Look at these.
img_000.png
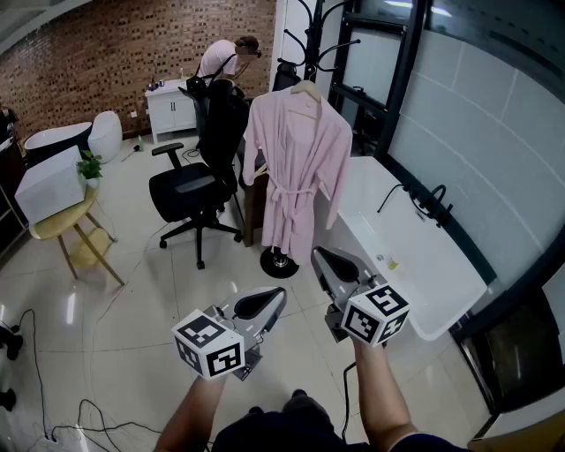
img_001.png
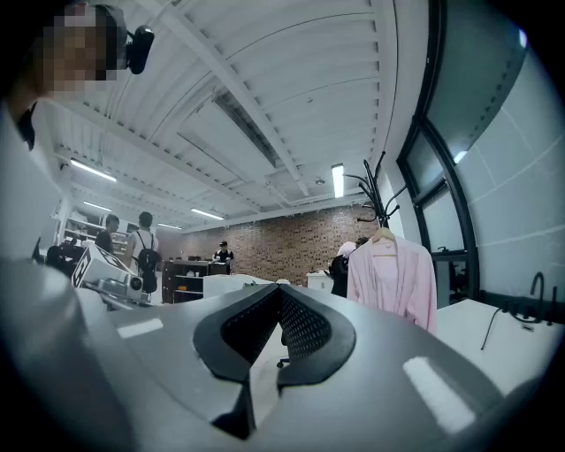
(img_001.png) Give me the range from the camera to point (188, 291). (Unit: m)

The camera is separated from point (188, 291) by 2.18 meters.

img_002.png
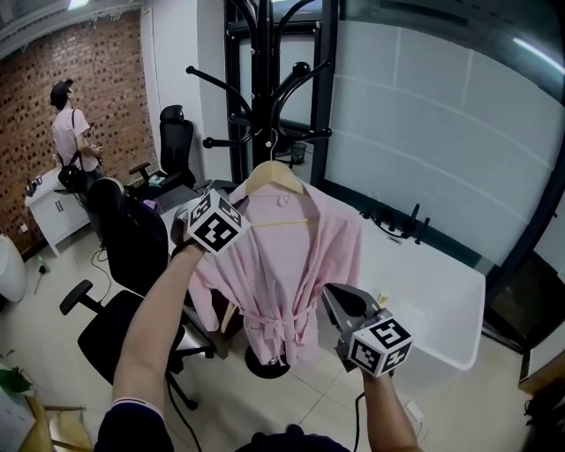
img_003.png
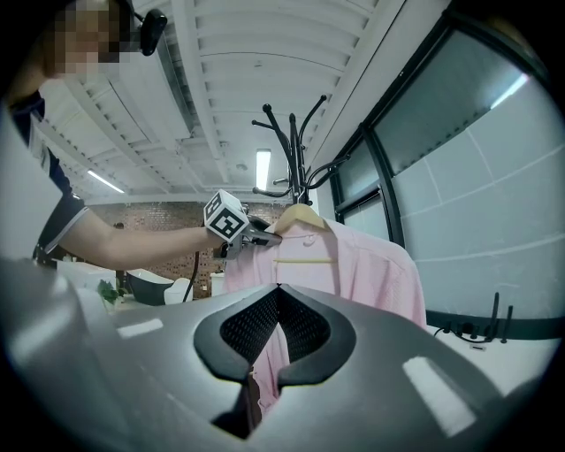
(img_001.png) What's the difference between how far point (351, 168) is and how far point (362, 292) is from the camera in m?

The extra depth of point (351, 168) over point (362, 292) is 1.92 meters.

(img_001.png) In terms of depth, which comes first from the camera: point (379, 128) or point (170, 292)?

Between point (379, 128) and point (170, 292), the one that comes first in depth is point (379, 128).

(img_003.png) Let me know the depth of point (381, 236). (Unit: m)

Relative to the camera, point (381, 236) sits at a depth of 1.21 meters.

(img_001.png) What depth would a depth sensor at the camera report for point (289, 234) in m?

Point (289, 234) sits 3.91 meters from the camera.

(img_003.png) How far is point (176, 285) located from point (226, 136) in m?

Point (176, 285) and point (226, 136) sit about 2.94 meters from each other.

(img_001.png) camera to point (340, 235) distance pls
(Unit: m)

The distance from the camera to point (340, 235) is 3.31 meters.

